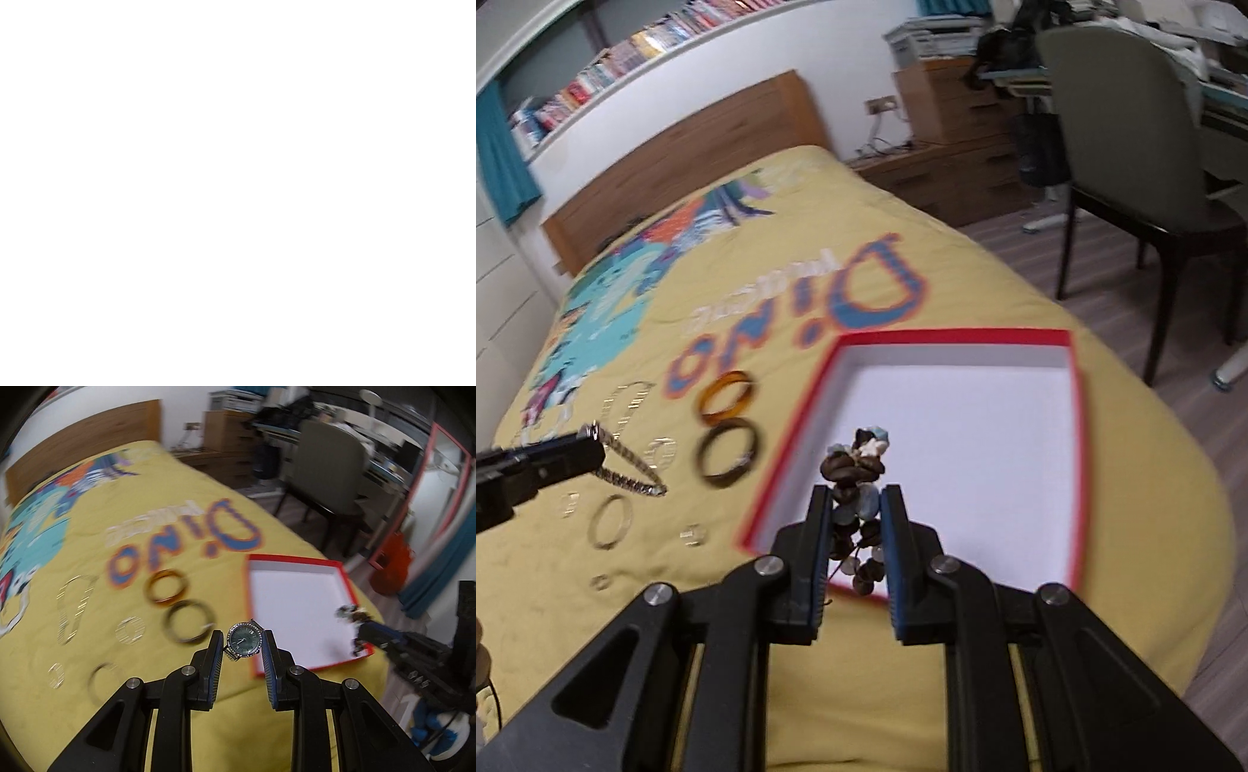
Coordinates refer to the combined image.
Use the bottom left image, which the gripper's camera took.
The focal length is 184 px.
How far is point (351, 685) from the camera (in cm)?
6.3
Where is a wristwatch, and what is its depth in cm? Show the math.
Position in the image: (246, 641)
Edge pixels: (238, 623), (249, 657)
Size in the image = sqrt((249 - 238)**2 + (657 - 623)**2) = 36 px
Physical size ~ 2.4 cm
Depth = focal length * physical size / size in the image = 184 * 2.4 / 36 = 12.3 cm
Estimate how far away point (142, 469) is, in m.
0.72
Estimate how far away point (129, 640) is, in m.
0.23
